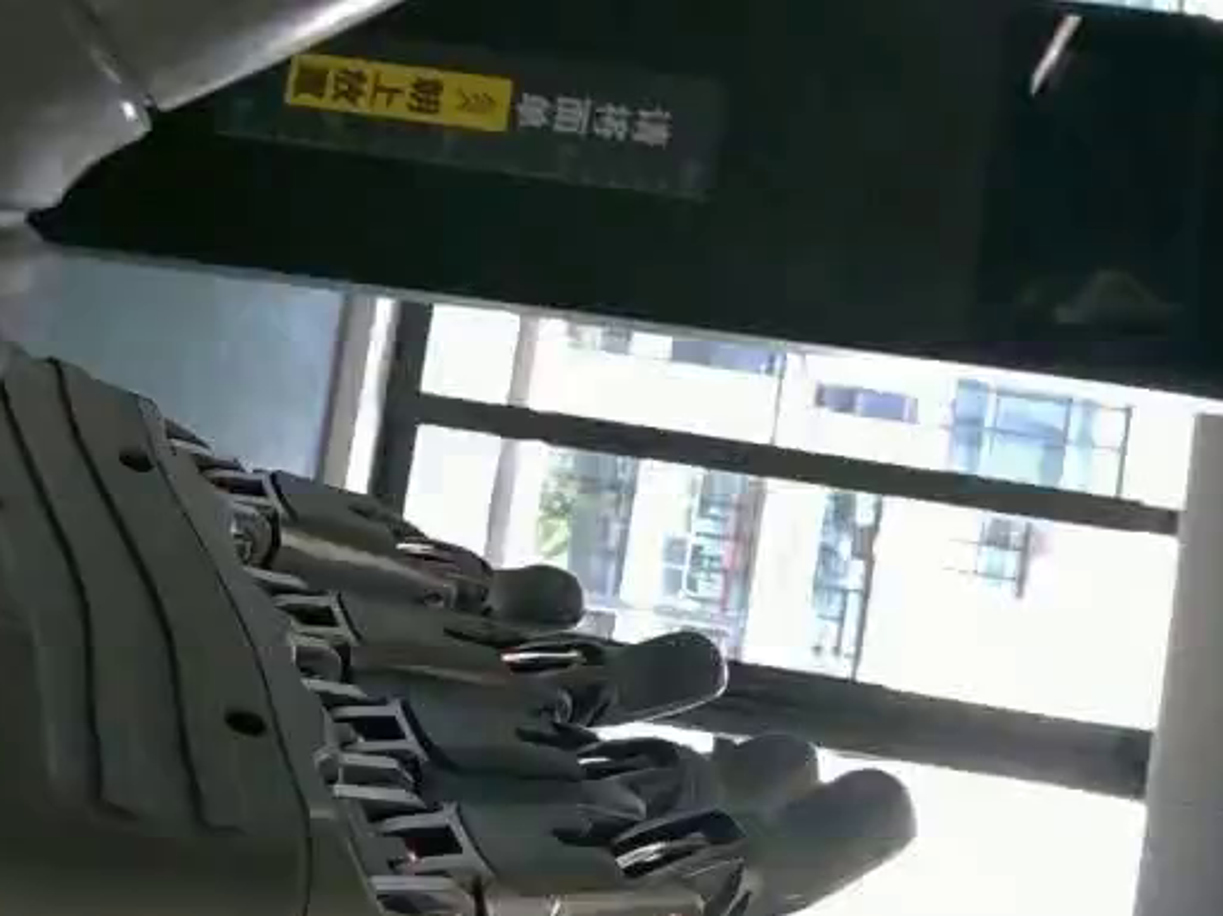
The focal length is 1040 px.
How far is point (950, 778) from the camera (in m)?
2.832
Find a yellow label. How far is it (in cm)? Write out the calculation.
Location: (344, 84)
Endpoints: (289, 78), (512, 107)
Apparent size = √((512 − 289)² + (107 − 78)²) = 225 px
Physical size ≈ 9.6 cm
Depth = focal length × physical size / apparent size = 1040 × 9.6 / 225 = 44.4 cm
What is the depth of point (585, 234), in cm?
40.5
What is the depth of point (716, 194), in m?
0.402
